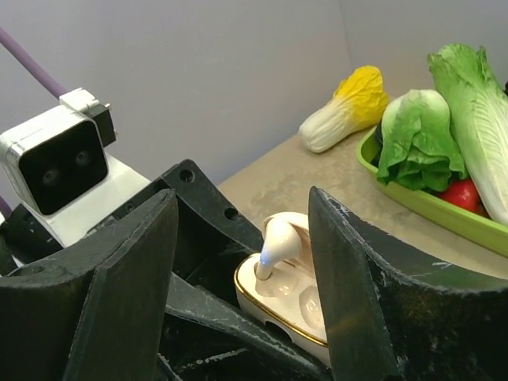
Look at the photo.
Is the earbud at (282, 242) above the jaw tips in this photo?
No.

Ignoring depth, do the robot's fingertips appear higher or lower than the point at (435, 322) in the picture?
Higher.

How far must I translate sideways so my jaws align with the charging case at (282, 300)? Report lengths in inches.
0.6 in right.

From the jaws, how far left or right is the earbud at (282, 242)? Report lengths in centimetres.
1.6 cm right.

